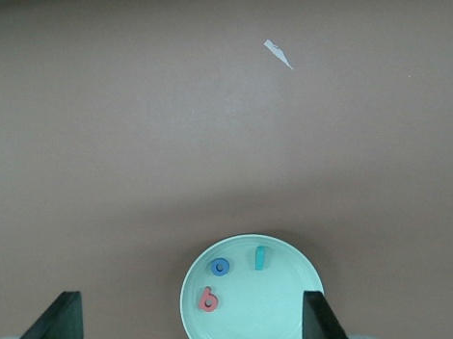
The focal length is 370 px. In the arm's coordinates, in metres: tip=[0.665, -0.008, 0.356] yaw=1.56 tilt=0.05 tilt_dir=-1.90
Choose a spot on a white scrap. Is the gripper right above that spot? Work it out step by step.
White scrap: at (279, 53)
Going straight down, the gripper lands at: (222, 183)
Offset right in the picture ~ 0.081 m
Offset up in the picture ~ 0.179 m
Picture right, in the arm's axes = (cos(yaw), sin(yaw)) = (cos(1.56), sin(1.56)) = (0.011, 1.000)
Picture up, in the arm's axes = (-sin(yaw), cos(yaw)) = (-1.000, 0.011)
Move = offset right * picture right + offset up * picture up = 0.081 * (0.011, 1.000) + 0.179 * (-1.000, 0.011) = (-0.178, 0.083) m
New position = tip + move = (0.665, -0.008) + (-0.178, 0.083) = (0.487, 0.075) m
Length of the move = sqrt((-0.178)**2 + 0.083**2) = 0.196 m
Lined up (within 0.02 m)? 0.196 >= 0.02, so no
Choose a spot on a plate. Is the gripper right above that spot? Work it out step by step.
Plate: at (240, 310)
Going straight down, the gripper lands at: (222, 183)
Offset right in the picture ~ 0.022 m
Offset up in the picture ~ -0.182 m
Picture right, in the arm's axes = (cos(yaw), sin(yaw)) = (cos(1.56), sin(1.56)) = (0.011, 1.000)
Picture up, in the arm's axes = (-sin(yaw), cos(yaw)) = (-1.000, 0.011)
Move = offset right * picture right + offset up * picture up = 0.022 * (0.011, 1.000) + (-0.182) * (-1.000, 0.011) = (0.182, 0.020) m
New position = tip + move = (0.665, -0.008) + (0.182, 0.020) = (0.847, 0.012) m
Length of the move = sqrt(0.182**2 + 0.020**2) = 0.183 m
Lined up (within 0.02 m)? 0.183 >= 0.02, so no
